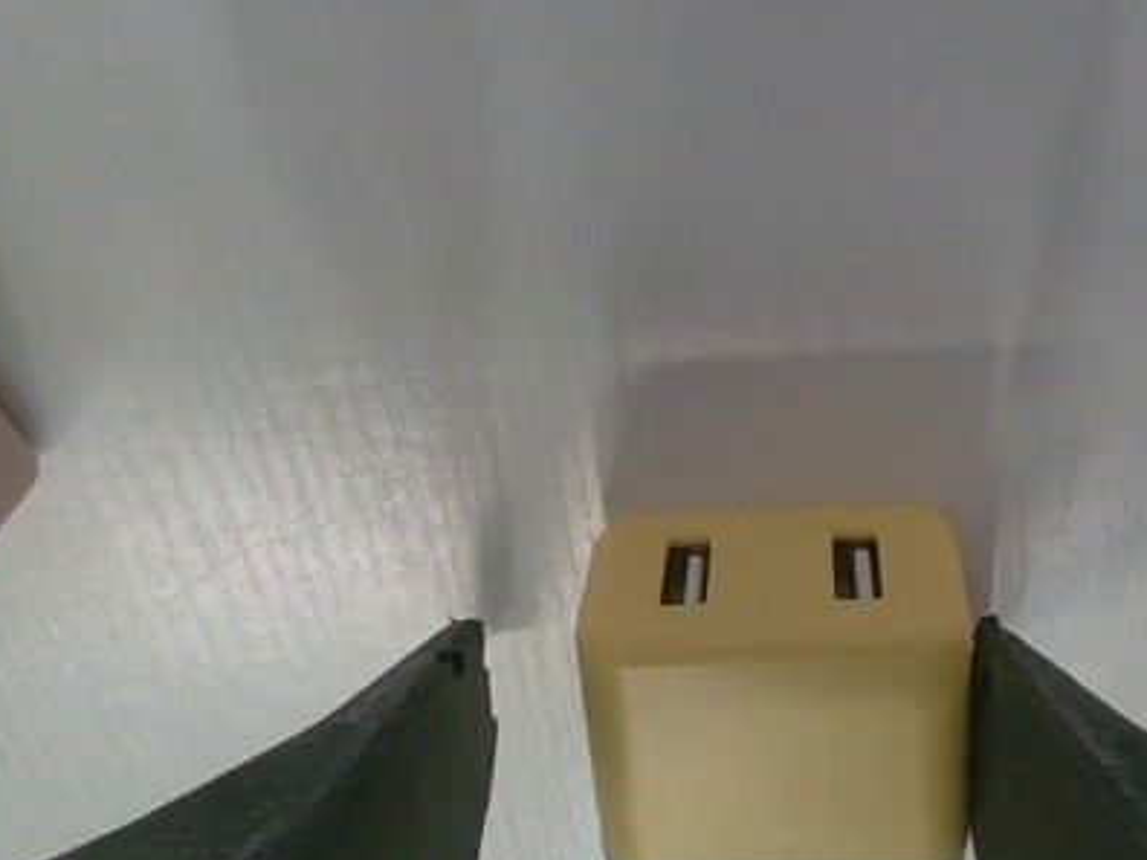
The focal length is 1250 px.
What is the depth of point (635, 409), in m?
0.14
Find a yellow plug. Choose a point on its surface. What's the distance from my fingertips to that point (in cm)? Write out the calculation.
Where the fingertips would meet: at (726, 643), depth: about 14.9 cm
Yellow plug: at (777, 618), depth: about 12.6 cm
Ahead = object depth - fingertip depth = 12.6 - 14.9 = -2.3 cm
Right of the fingertips: about 0.5 cm
Down from the fingertips: about -0.5 cm
Total distance = sqrt(ahead^2 + right^2 + down^2) = sqrt((-2.3)^2 + 0.5^2 + (-0.5)^2) = 2.4 cm
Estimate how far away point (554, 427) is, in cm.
13.9
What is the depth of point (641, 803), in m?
0.13
